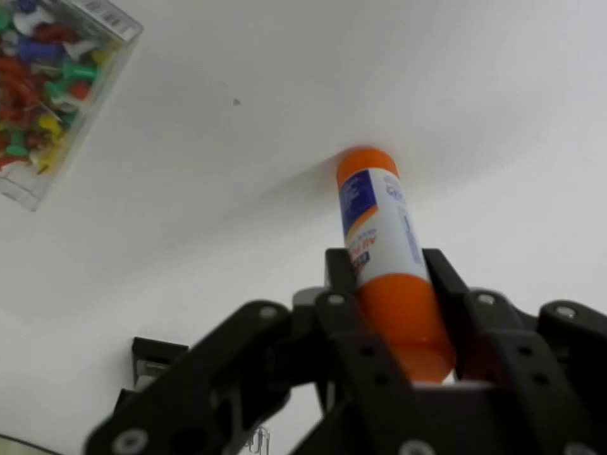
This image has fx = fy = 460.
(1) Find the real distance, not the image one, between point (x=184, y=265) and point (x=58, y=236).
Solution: Around 6.9 cm
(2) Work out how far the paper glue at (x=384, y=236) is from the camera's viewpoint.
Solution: Around 15.9 cm
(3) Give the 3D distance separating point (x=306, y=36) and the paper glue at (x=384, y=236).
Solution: Around 8.2 cm
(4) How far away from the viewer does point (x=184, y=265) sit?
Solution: Around 26.0 cm
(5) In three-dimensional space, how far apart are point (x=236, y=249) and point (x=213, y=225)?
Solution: Around 1.9 cm
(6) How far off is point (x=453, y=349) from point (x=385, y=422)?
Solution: Around 6.5 cm
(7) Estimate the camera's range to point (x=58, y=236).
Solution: Around 25.1 cm
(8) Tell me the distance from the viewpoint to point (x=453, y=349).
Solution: Around 13.4 cm
